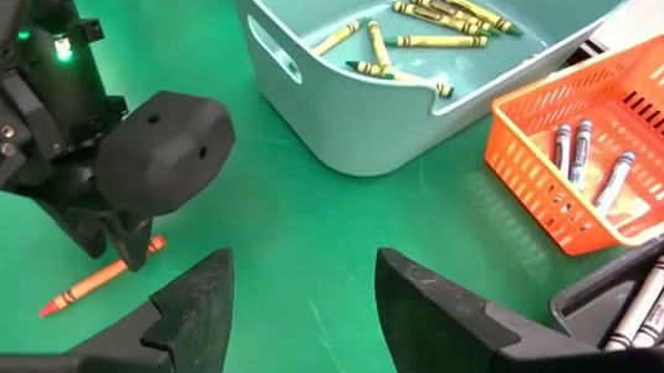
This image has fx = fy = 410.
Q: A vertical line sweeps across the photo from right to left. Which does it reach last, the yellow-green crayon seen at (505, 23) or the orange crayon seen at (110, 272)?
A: the orange crayon
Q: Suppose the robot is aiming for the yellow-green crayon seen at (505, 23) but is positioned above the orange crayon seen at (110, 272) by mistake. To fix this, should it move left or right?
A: right
